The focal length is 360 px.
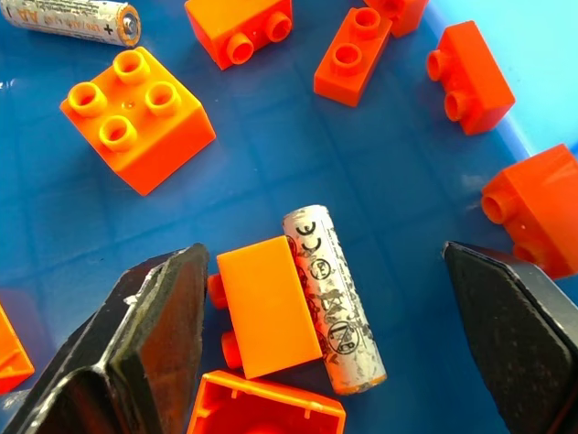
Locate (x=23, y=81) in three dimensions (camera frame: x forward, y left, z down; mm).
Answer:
(129, 97, -50)

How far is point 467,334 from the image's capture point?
87 mm

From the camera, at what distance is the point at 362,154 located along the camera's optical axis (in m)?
0.113

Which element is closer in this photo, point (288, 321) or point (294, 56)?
point (288, 321)

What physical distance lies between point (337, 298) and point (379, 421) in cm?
3.3

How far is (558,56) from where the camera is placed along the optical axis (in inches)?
4.64

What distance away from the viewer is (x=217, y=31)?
112mm

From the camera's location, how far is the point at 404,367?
0.308 feet

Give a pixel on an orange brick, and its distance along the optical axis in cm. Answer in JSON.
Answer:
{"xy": [266, 305], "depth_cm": 8.8}

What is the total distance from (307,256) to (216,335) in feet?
0.115

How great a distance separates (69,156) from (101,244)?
3.4cm

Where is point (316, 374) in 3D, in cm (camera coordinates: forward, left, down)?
(9.7, -0.7, 4.3)

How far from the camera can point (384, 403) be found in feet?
0.300

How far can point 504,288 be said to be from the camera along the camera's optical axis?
7.2 cm

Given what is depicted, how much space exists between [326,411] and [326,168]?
6.8 cm

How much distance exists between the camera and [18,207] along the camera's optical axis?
4.45 inches

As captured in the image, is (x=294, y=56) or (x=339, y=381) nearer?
(x=339, y=381)

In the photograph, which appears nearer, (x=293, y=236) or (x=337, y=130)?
(x=293, y=236)
